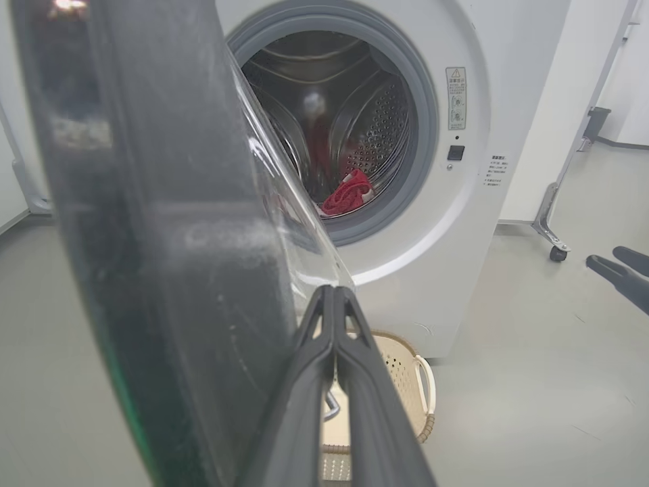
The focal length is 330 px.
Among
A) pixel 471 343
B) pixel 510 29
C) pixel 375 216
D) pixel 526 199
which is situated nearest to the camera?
pixel 510 29

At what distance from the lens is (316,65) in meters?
0.65

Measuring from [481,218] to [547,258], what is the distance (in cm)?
77.8

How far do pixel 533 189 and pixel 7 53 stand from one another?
61.62 inches

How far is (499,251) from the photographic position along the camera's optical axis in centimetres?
109.9

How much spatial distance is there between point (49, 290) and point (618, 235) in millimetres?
1896

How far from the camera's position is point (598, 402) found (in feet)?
2.08

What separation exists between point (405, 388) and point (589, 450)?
33.4 cm

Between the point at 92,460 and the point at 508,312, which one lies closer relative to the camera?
the point at 92,460

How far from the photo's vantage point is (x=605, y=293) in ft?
3.09

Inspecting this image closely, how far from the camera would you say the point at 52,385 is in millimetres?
590

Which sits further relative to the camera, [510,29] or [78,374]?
[78,374]

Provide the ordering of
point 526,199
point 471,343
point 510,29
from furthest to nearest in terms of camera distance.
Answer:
point 526,199 → point 471,343 → point 510,29

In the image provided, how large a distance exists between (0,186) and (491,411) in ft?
4.43

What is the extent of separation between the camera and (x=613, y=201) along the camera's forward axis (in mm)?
1575

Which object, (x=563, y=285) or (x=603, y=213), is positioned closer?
(x=563, y=285)

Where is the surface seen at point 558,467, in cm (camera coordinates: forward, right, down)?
(52.3, 37.6, 36.2)

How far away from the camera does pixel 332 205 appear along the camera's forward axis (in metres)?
0.57

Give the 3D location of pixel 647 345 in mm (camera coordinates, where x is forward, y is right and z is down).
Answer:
(775, 781, 248)

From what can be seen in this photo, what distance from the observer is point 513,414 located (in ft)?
1.97

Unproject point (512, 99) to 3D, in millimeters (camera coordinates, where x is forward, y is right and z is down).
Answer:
(404, 233, -178)

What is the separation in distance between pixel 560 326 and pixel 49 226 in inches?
59.82

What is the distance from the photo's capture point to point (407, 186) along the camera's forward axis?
0.48 metres
